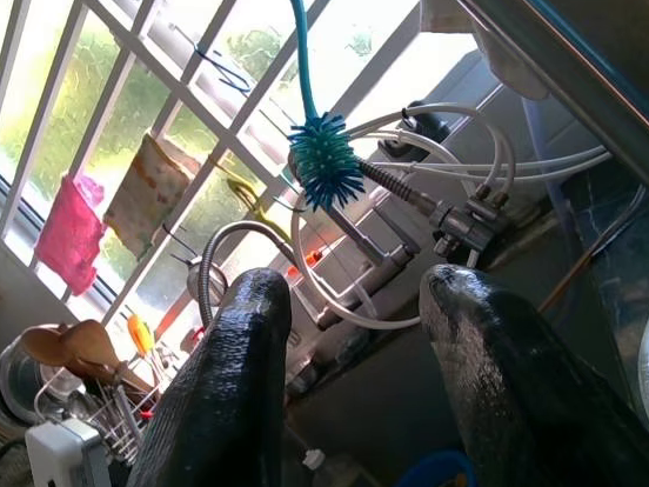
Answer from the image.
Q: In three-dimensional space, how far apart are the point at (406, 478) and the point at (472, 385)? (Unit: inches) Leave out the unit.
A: 25.5
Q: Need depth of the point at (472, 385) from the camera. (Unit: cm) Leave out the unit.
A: 7.7
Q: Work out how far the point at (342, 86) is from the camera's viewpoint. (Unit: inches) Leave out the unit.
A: 24.8
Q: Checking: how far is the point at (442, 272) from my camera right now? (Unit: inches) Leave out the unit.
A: 3.7
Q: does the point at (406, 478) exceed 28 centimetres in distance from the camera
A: Yep
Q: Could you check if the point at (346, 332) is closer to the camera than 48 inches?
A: Yep
